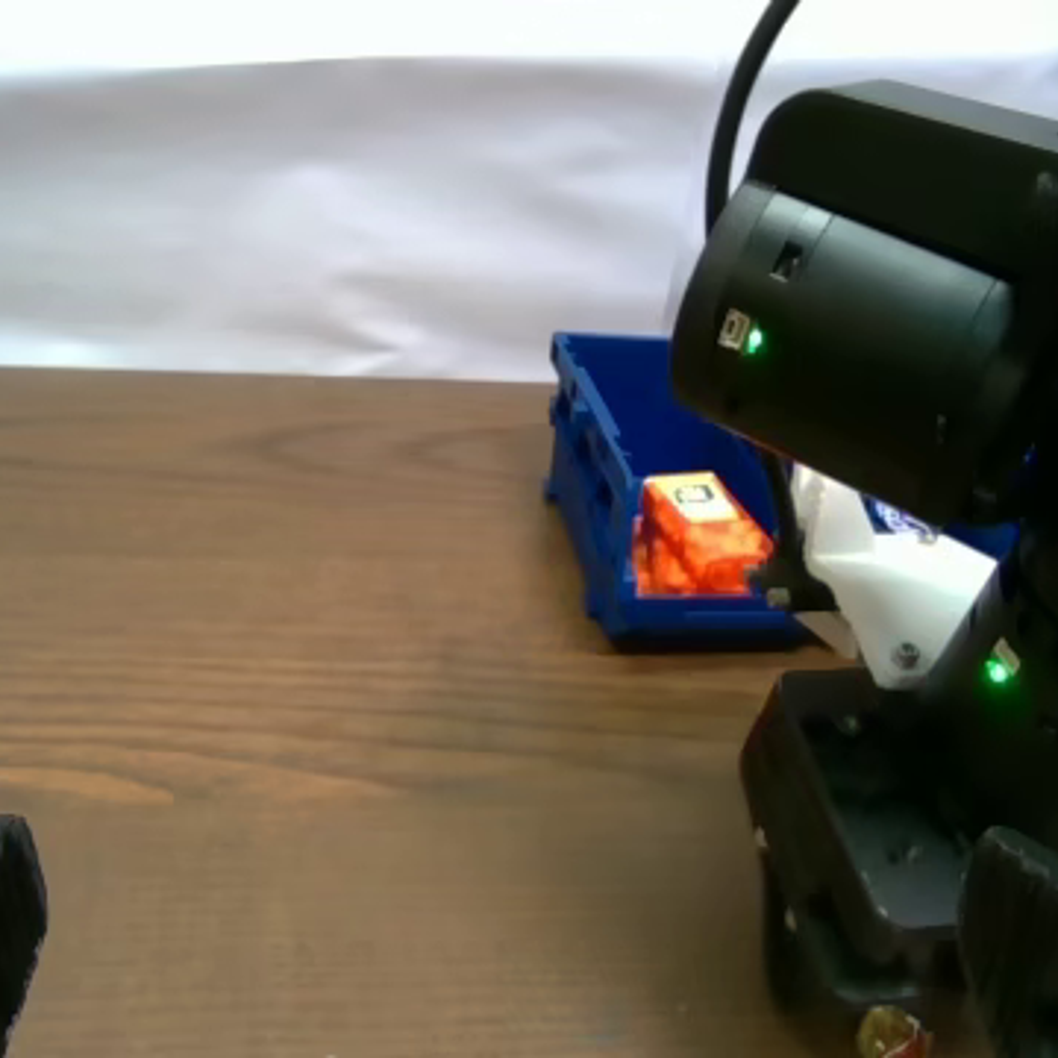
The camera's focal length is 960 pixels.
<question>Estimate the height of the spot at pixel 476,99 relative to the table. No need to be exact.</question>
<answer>17 centimetres.</answer>
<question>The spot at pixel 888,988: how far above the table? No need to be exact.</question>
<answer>7 centimetres.</answer>
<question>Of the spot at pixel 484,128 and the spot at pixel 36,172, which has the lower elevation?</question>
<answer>The spot at pixel 36,172.</answer>
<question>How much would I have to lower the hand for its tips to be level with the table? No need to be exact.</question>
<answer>17 centimetres.</answer>
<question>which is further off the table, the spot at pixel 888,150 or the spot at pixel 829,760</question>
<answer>The spot at pixel 888,150.</answer>
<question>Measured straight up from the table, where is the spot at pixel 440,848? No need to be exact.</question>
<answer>0 centimetres.</answer>
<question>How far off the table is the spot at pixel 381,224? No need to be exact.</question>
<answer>10 centimetres.</answer>
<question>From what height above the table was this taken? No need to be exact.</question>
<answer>25 centimetres.</answer>
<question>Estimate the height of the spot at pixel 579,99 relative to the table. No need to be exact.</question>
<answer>18 centimetres.</answer>
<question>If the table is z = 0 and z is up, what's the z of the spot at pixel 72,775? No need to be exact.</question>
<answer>0 centimetres.</answer>
